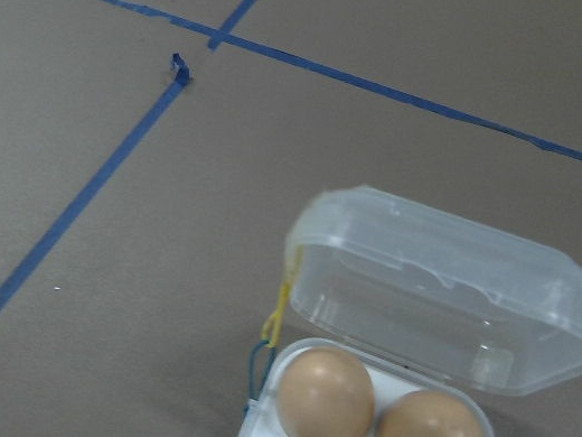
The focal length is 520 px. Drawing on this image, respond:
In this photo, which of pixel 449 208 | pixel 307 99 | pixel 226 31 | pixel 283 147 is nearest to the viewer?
pixel 449 208

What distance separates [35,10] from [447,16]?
13.64 inches

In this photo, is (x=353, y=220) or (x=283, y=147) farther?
(x=283, y=147)

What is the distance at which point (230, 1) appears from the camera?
1.482ft

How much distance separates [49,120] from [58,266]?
4.78 inches

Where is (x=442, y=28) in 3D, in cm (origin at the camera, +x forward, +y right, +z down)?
(44.3, 12.6, -15.8)

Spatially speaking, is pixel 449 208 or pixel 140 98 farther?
pixel 140 98

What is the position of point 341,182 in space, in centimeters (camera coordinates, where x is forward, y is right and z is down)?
(34.7, 3.4, -2.4)

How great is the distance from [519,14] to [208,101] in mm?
282

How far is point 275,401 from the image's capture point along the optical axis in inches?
8.95

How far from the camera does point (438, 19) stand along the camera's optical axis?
449mm

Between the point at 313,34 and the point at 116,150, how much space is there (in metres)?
0.189

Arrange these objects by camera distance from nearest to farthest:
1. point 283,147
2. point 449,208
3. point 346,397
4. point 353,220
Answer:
1. point 353,220
2. point 346,397
3. point 449,208
4. point 283,147

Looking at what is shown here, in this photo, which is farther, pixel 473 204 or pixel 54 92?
pixel 54 92

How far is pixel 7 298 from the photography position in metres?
0.290

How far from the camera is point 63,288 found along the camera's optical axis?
0.970ft

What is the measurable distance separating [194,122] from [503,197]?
0.710 ft

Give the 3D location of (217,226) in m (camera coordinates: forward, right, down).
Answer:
(0.324, -0.046, 0.005)

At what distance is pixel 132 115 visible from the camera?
0.373 m

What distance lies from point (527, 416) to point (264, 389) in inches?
5.50

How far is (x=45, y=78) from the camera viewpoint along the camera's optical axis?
0.391m

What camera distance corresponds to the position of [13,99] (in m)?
0.378

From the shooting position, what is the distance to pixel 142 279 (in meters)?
0.301
